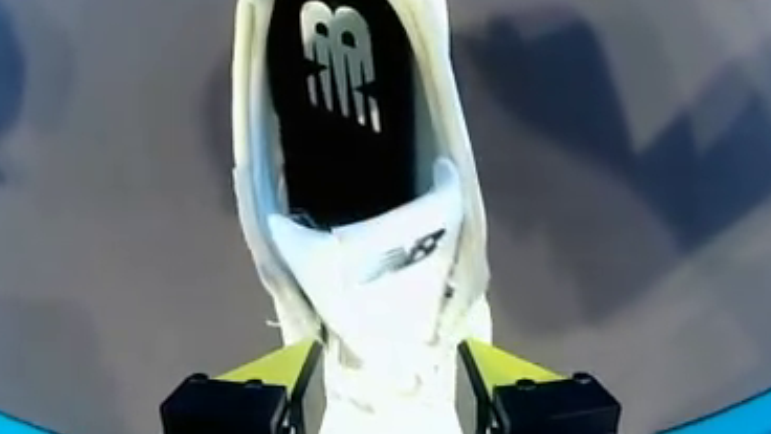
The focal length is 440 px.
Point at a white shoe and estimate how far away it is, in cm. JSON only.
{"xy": [342, 162], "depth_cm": 19.2}
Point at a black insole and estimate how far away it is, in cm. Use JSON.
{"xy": [338, 47], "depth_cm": 18.1}
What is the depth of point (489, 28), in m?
0.219
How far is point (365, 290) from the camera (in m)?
0.134
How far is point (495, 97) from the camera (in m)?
0.224
